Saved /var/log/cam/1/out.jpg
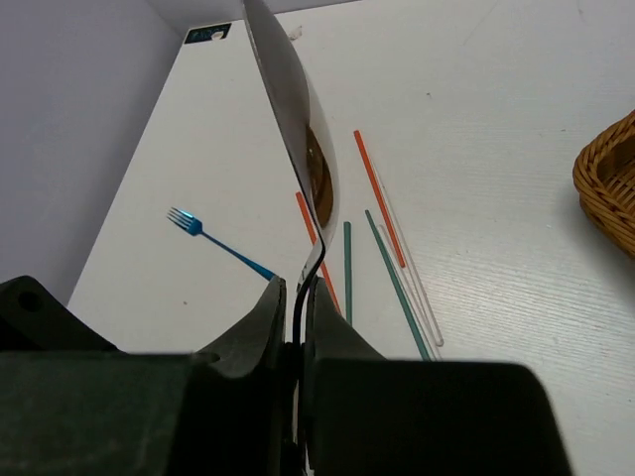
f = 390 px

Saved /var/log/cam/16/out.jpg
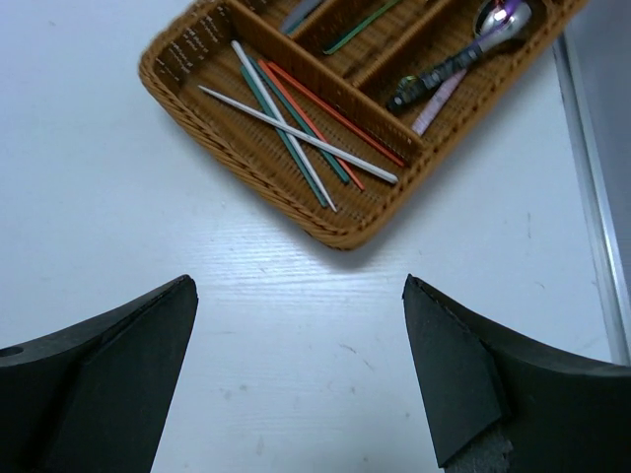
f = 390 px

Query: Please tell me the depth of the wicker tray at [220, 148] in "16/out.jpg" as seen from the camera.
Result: 352 mm
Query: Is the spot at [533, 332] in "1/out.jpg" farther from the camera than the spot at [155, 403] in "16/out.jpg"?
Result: yes
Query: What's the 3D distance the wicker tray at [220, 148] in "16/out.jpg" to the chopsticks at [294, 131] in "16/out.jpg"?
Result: 79 mm
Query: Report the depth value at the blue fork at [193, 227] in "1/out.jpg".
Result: 561 mm
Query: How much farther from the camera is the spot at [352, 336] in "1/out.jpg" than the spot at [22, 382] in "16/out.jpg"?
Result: 29 mm
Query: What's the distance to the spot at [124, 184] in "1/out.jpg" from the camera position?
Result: 676 mm
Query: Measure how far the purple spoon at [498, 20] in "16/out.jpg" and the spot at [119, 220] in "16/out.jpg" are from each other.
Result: 445 mm
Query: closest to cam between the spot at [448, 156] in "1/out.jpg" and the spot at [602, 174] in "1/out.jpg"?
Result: the spot at [602, 174] in "1/out.jpg"
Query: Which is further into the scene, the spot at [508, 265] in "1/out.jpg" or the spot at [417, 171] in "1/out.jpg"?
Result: the spot at [417, 171] in "1/out.jpg"
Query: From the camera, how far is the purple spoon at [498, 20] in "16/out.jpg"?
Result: 394 mm
